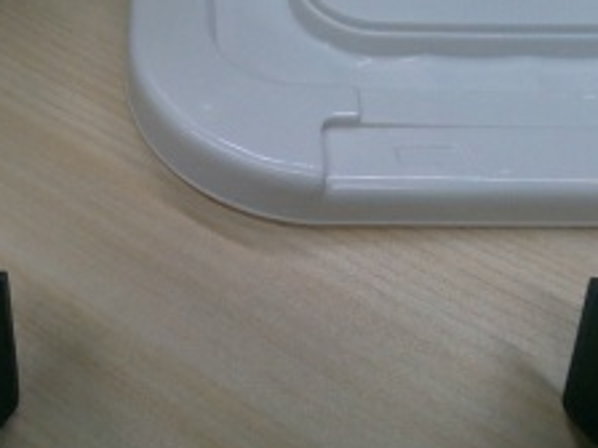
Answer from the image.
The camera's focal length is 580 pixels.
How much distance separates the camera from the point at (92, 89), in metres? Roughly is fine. 0.13 metres
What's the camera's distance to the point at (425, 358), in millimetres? 103 millimetres
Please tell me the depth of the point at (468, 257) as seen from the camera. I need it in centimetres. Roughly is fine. 11 centimetres
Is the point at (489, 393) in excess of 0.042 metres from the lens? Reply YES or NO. YES
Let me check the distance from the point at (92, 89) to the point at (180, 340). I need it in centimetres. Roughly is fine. 6 centimetres
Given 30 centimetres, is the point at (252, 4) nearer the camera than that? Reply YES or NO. YES
